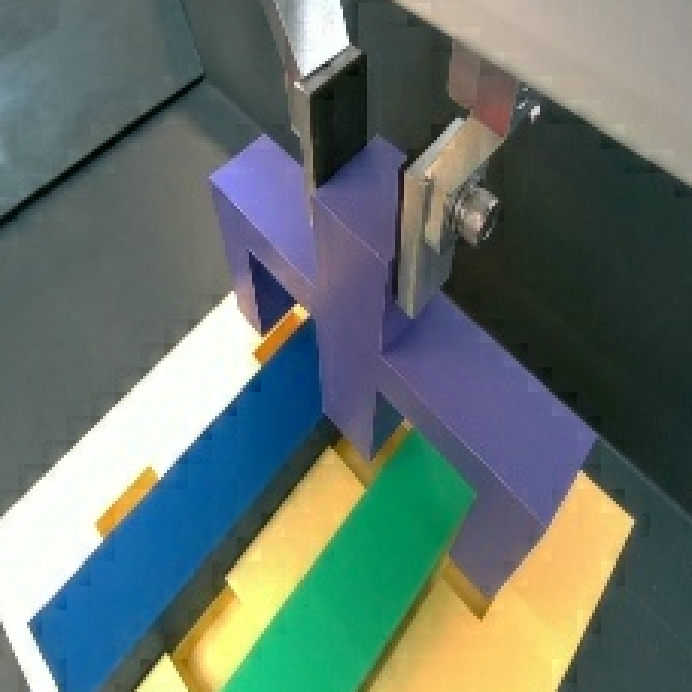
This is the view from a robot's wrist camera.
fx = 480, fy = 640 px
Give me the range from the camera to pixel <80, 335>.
0.348 meters

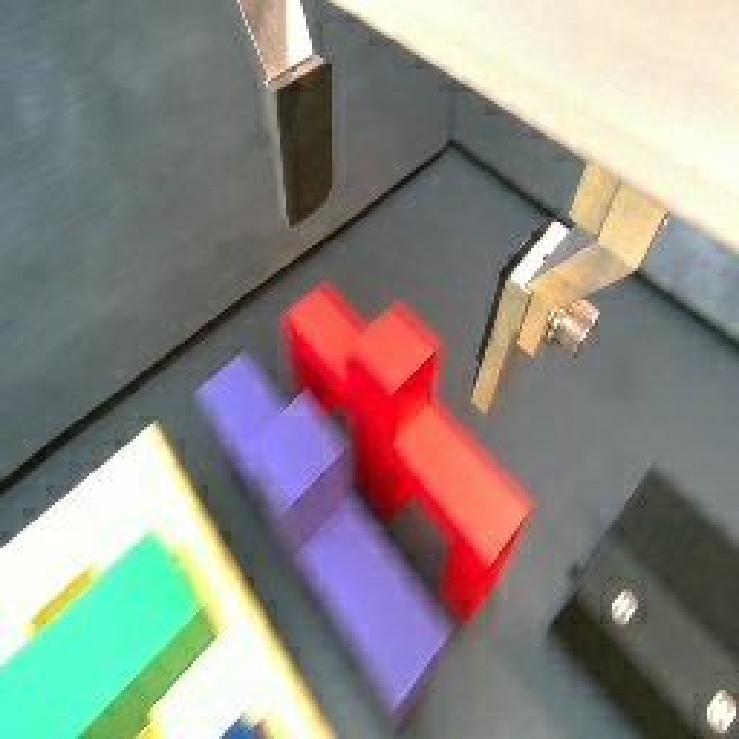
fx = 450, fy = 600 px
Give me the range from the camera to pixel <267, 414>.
0.237 meters

